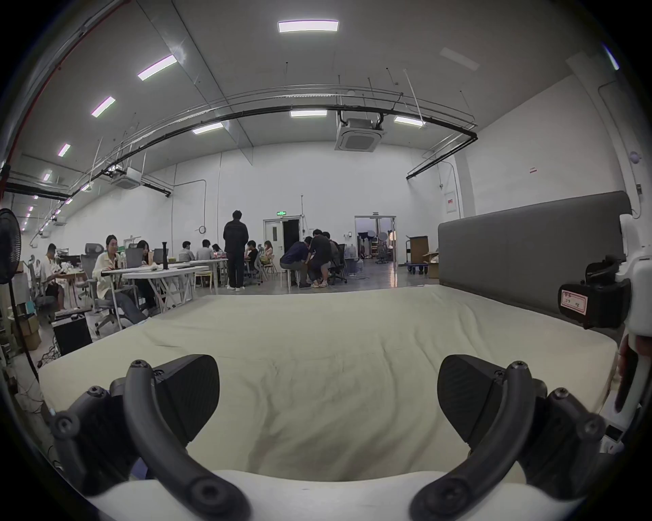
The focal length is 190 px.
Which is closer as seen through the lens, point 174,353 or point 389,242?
point 174,353

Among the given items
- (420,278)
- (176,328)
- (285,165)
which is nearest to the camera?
(176,328)

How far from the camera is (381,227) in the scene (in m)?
7.553

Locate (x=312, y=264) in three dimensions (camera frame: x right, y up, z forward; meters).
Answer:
(-0.288, -0.066, 4.130)

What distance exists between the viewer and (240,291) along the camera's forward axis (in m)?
4.027

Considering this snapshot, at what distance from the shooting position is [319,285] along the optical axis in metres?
4.159

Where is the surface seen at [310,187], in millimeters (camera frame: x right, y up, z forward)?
(-625, 2858, 7105)

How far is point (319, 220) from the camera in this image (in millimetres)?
7181

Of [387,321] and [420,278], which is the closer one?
[387,321]

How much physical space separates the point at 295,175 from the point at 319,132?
195.2 centimetres

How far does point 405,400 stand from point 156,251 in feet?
9.870

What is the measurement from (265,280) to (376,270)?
3.757 m

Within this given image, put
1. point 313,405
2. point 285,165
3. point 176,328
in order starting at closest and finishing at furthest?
point 313,405 < point 176,328 < point 285,165

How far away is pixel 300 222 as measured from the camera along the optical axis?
7.122 meters

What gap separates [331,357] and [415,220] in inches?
315.49

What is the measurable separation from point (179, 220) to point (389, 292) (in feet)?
28.994

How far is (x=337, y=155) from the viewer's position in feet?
23.311

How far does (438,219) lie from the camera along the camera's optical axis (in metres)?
7.403

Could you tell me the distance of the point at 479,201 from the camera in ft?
19.494

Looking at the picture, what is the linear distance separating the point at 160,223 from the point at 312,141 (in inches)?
301.96

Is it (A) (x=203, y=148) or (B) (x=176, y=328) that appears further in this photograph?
(A) (x=203, y=148)

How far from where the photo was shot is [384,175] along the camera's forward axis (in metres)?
7.240

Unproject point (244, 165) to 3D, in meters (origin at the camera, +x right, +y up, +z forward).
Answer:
(-3.337, 3.900, 6.849)
